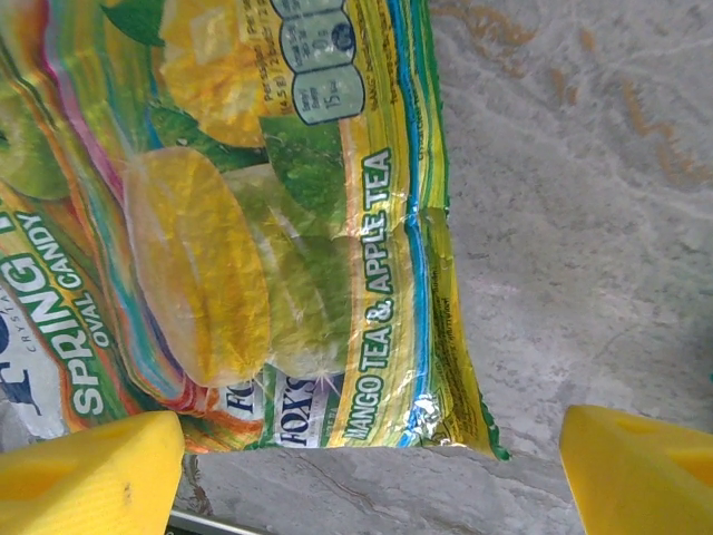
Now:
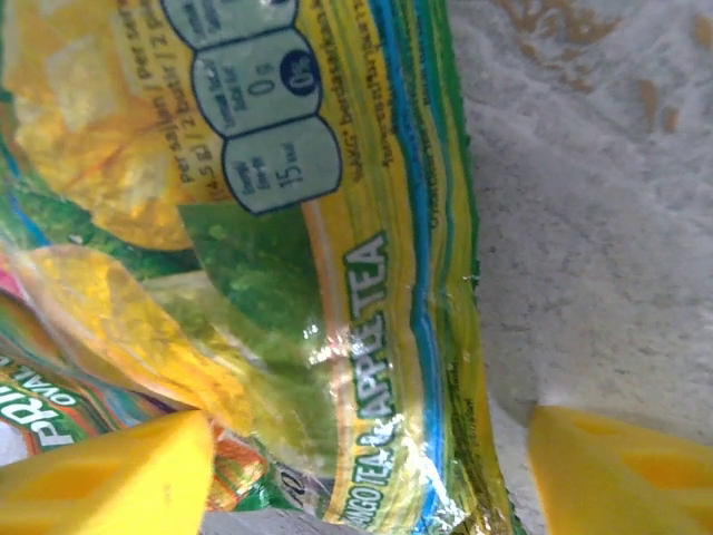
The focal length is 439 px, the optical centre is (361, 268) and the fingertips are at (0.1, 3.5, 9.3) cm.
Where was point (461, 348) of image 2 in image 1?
[439, 258]
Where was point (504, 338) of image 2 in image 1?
[470, 264]
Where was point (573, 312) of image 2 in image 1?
[518, 239]
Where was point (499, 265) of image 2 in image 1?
[465, 206]
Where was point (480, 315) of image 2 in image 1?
[452, 240]
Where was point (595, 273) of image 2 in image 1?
[532, 208]
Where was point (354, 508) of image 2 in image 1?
[359, 407]
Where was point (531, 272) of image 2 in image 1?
[488, 210]
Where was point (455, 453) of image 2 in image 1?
[436, 350]
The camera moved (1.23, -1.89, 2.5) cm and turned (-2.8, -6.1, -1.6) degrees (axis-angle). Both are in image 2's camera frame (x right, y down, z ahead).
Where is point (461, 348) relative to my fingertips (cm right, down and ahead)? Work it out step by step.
In image 1: (439, 258)
Lens distortion: small
Corrected for the turn = (439, 258) rotated by (2.8, 6.1, 1.6) degrees = (489, 239)
Shift in y = 239 - 348 = -109 px
Pixels from centre = 239 - 268 = -29 px
Depth = (focal length · move down - pixels from centre · move ahead) / shift = (439 · (-1.89) - (-29) · 2.5) / (-109) = (-829.71 - (-72.5)) / (-109) = -757.21 / (-109) = 6.9 cm
Right of the camera = (x - centre x) · depth / focal length = (461 - 361) · 6.9 / 439 = 1.6 cm
Down from the camera = (y - centre y) · depth / focal length = (348 - 268) · 6.9 / 439 = 1.3 cm
From the fingertips = (right, down, depth) - fingertips = (1.6, 1.3, 6.9) - (0.1, 3.5, 9.3) = (1.5, -2.2, -2.4) cm
If I closed now, would that point be between the fingertips? no
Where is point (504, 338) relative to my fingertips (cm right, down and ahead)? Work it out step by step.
In image 1: (470, 264)
Lens distortion: small
Corrected for the turn = (470, 264) rotated by (2.8, 6.1, 1.6) degrees = (522, 246)
Shift in y = 246 - 338 = -92 px
Pixels from centre = 246 - 268 = -22 px
Depth = (focal length · move down - pixels from centre · move ahead) / shift = (439 · (-1.89) - (-22) · 2.5) / (-92) = (-829.71 - (-55)) / (-92) = -774.71 / (-92) = 8.4 cm
Right of the camera = (x - centre x) · depth / focal length = (504 - 361) · 8.4 / 439 = 2.7 cm
Down from the camera = (y - centre y) · depth / focal length = (338 - 268) · 8.4 / 439 = 1.3 cm
From the fingertips = (right, down, depth) - fingertips = (2.7, 1.3, 8.4) - (0.1, 3.5, 9.3) = (2.6, -2.2, -0.9) cm
If I closed now, would that point be between the fingertips? no
